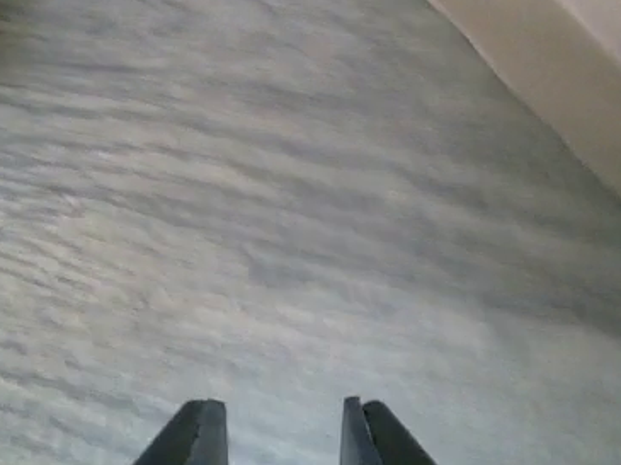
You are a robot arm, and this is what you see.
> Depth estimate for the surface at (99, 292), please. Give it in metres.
The depth is 0.230 metres.
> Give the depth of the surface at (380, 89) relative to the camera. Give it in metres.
Maybe 0.212 metres.
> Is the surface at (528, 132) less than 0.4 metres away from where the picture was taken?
yes
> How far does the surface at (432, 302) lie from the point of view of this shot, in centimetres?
The depth is 19.8 centimetres.
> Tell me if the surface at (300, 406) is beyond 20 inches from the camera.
no
